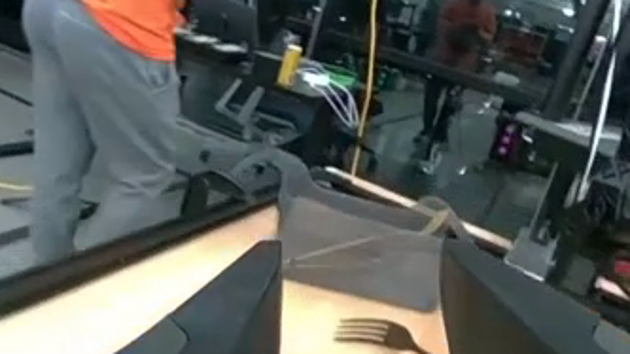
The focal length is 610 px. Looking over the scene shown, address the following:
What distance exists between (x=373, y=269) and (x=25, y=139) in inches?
117.98

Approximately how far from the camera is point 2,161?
2823 mm

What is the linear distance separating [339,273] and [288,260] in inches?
2.04

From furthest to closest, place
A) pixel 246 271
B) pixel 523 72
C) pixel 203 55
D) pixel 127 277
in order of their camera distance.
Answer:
pixel 523 72, pixel 203 55, pixel 127 277, pixel 246 271

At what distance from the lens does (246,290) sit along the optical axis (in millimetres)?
83

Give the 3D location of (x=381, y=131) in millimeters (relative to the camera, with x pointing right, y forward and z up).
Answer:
(412, 3862, 287)

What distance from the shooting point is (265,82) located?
2282 millimetres

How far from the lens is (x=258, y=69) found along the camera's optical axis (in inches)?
89.29

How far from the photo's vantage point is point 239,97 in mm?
3450

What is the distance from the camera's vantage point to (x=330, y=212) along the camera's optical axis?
0.579 m

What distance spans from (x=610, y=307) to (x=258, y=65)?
173.8 centimetres

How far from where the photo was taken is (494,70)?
11.953 ft

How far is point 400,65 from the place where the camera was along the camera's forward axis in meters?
3.745

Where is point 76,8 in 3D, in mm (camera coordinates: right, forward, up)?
(-567, 1428, 400)

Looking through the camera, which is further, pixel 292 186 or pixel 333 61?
pixel 333 61

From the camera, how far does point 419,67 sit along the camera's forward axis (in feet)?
12.106

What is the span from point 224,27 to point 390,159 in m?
1.741

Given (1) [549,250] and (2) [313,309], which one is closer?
(2) [313,309]

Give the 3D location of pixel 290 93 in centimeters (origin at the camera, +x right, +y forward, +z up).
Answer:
(-9.4, 229.9, 31.4)

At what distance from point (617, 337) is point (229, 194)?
26.40 inches

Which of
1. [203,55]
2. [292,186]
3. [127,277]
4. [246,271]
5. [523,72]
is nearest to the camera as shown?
[246,271]
